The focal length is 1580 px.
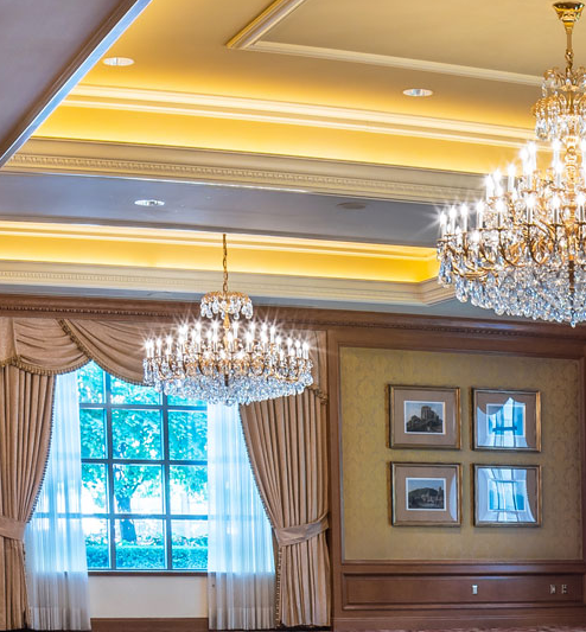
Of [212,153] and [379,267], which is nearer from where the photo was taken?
[212,153]

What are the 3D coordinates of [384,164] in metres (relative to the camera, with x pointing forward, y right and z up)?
(9.90, 0.58, 0.96)

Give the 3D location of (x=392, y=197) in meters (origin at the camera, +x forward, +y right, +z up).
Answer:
(9.89, 0.62, 0.75)

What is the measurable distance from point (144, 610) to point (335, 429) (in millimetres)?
2365

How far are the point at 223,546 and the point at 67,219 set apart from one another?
4.66 metres

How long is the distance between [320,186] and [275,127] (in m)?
0.47

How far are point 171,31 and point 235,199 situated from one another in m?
2.00

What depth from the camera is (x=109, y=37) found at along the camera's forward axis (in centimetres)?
646

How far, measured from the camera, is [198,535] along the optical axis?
1475cm

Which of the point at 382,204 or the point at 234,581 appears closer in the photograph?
the point at 382,204

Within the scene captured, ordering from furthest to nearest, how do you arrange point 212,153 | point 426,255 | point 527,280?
point 426,255
point 212,153
point 527,280

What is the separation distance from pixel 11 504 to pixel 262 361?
292cm

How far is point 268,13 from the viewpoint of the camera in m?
7.80

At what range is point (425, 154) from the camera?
33.2ft

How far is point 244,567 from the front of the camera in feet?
47.7

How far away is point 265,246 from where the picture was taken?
549 inches

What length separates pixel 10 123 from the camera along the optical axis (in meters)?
8.03

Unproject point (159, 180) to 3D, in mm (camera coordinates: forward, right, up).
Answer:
(9439, -786, 803)

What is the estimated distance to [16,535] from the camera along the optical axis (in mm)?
13956

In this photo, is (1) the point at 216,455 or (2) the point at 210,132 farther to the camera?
(1) the point at 216,455

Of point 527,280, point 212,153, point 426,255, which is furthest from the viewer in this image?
point 426,255

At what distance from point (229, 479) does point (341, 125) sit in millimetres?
5520

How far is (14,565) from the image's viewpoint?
1396 cm
